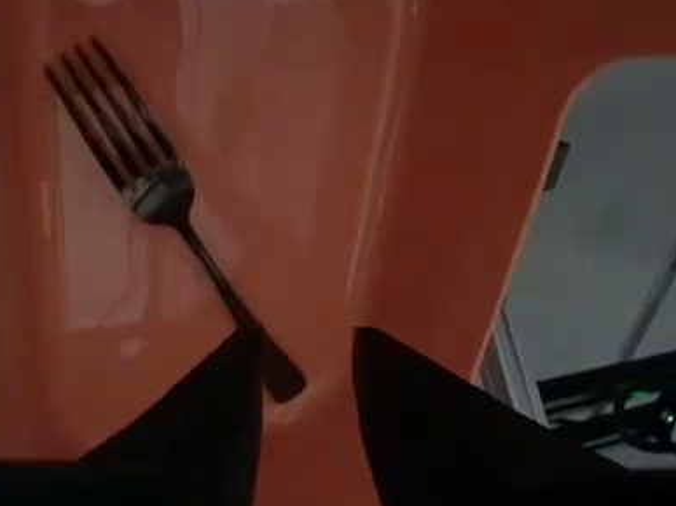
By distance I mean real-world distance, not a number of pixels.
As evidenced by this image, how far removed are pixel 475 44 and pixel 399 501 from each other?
18.2 centimetres

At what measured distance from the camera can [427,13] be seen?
0.767 feet

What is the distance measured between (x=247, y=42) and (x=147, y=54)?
3.8 cm

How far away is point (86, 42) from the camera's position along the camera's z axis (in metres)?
0.184

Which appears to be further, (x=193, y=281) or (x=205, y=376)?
(x=193, y=281)

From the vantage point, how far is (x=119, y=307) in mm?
237

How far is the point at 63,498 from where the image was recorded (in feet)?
0.106

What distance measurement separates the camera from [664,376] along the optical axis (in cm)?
47.1

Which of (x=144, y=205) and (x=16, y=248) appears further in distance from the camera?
(x=144, y=205)

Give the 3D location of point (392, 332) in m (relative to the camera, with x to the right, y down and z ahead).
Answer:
(0.025, 0.039, 0.282)

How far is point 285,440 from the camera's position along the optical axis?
29.1 cm

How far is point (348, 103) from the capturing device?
24.7cm

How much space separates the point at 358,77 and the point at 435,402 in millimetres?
192

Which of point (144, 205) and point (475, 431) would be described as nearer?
point (475, 431)

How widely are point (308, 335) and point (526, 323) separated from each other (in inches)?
40.43

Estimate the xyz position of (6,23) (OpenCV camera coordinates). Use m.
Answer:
(-0.100, -0.070, 0.159)

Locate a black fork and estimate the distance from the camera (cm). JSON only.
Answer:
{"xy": [168, 215], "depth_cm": 22.8}

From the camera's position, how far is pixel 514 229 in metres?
0.216
